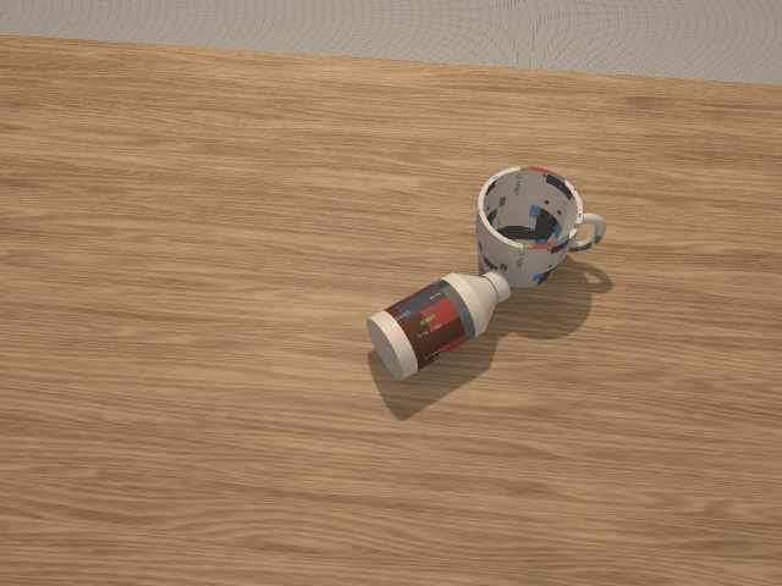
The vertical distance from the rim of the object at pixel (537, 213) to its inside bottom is 7.8cm.
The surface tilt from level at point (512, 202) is 83 deg.
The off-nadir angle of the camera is 31 deg.
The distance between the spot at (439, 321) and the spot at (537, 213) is 18.1cm.
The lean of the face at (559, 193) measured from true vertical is 2 deg.
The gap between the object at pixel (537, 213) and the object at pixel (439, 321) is 0.7cm.
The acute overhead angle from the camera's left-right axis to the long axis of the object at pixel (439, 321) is 32 deg.
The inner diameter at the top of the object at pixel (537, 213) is 8.7cm.
